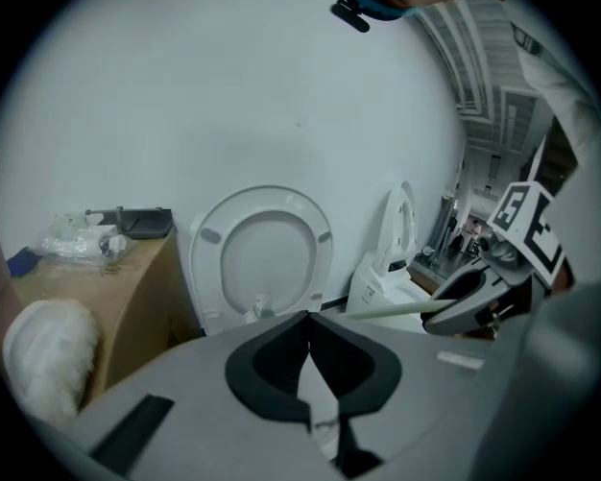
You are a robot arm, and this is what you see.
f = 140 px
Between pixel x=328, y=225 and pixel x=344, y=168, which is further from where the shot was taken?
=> pixel x=344, y=168
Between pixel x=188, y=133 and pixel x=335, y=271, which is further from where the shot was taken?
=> pixel x=335, y=271
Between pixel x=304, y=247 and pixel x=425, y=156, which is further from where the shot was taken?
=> pixel x=425, y=156
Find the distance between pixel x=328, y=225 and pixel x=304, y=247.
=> approximately 89mm
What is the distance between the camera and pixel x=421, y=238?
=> approximately 1468mm
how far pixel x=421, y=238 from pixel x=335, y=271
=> approximately 1407mm
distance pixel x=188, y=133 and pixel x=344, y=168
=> approximately 623mm
